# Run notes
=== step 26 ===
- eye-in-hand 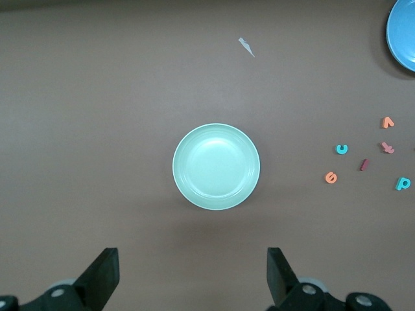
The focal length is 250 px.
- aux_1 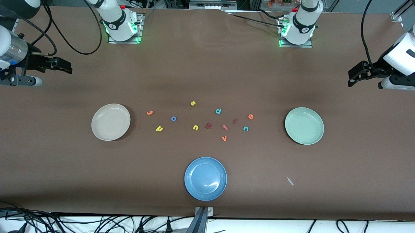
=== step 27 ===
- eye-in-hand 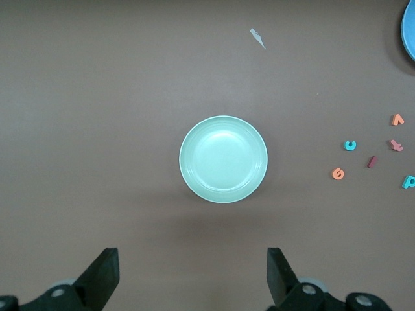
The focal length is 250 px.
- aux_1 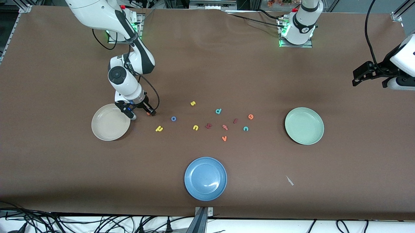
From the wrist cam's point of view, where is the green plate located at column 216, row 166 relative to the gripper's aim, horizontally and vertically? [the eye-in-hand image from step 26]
right: 1.0 inches and up: 0.3 inches

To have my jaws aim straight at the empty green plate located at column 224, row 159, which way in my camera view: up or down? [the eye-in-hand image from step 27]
up

